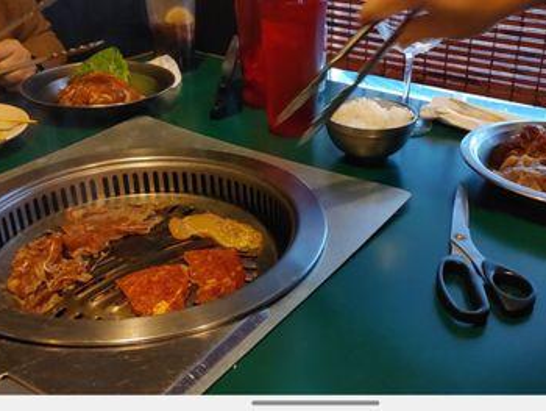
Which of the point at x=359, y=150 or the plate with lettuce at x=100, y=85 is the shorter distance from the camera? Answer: The point at x=359, y=150
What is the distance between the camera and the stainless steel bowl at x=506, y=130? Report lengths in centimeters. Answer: 92 centimeters
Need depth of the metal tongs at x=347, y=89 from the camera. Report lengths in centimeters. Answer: 75 centimeters
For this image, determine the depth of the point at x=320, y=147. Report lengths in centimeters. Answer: 94 centimeters
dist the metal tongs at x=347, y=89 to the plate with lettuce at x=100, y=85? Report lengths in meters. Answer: 0.41 meters
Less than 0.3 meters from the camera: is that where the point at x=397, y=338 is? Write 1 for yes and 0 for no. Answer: 0
